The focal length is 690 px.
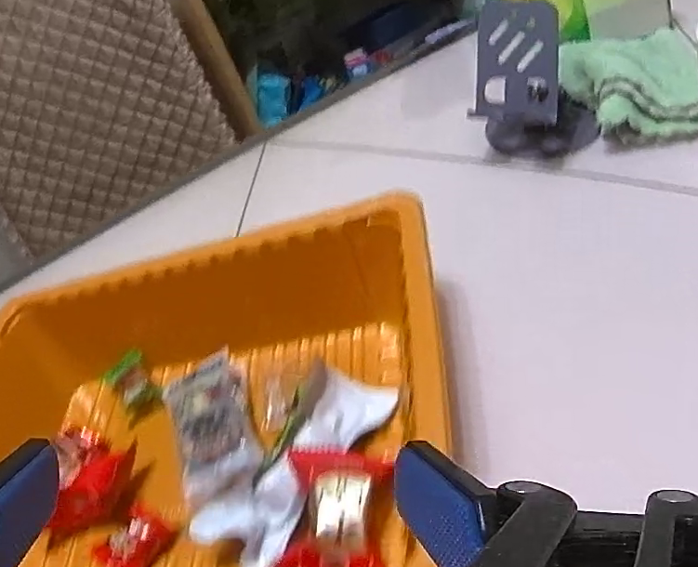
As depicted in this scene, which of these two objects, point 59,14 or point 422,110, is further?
point 59,14

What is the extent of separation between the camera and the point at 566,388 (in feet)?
1.072

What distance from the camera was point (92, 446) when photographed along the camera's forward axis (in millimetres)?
377

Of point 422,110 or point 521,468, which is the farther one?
point 422,110

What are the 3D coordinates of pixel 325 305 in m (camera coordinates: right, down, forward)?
(-0.013, 0.012, 0.388)

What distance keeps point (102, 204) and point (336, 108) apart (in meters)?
0.689

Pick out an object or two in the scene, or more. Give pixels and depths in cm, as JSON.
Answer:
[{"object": "tray", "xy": [219, 266], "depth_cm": 38.0}]

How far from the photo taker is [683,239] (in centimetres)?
36.6

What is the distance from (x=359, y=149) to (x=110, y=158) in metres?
0.718

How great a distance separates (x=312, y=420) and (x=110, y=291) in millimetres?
155

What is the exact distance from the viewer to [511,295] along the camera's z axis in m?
0.383

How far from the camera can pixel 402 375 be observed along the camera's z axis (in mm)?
358

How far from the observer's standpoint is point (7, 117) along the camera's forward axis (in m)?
1.021

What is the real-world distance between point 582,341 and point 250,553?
19.3cm

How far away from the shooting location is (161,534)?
0.317m

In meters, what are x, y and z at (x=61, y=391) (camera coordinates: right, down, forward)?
(-0.186, 0.072, 0.422)

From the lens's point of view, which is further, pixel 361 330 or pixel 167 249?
pixel 167 249

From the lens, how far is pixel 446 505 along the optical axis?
110mm
